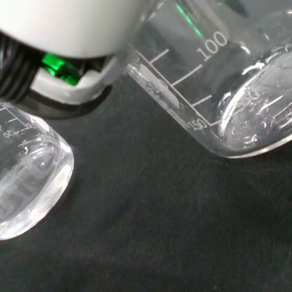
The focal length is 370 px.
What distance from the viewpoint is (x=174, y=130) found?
176 millimetres

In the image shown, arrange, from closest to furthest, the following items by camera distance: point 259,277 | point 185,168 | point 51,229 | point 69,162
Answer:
point 259,277
point 185,168
point 51,229
point 69,162

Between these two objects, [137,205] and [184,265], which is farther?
[137,205]

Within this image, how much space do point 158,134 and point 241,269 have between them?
8.3cm

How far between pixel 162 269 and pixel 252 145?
56 millimetres

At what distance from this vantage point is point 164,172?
0.529 ft

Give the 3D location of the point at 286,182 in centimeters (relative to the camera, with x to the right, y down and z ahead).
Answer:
(4.8, 1.2, 12.6)

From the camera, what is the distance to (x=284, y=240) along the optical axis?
0.113 metres

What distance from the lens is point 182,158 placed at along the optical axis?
16.1 cm

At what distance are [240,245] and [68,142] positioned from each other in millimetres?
130

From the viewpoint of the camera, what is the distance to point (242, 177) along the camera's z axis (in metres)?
0.137

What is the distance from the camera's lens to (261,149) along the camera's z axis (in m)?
0.137

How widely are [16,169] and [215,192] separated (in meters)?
0.123

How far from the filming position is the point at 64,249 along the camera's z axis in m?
0.163

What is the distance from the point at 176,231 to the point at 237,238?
2.4 cm

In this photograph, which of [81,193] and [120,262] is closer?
[120,262]

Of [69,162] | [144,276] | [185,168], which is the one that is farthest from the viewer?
[69,162]

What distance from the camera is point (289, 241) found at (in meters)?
0.112

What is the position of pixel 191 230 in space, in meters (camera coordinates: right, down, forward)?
(0.016, 0.031, 0.134)

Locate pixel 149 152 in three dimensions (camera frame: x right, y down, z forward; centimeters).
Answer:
(0.2, 0.3, 17.5)

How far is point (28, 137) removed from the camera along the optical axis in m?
0.218

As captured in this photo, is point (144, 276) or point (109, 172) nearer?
point (144, 276)
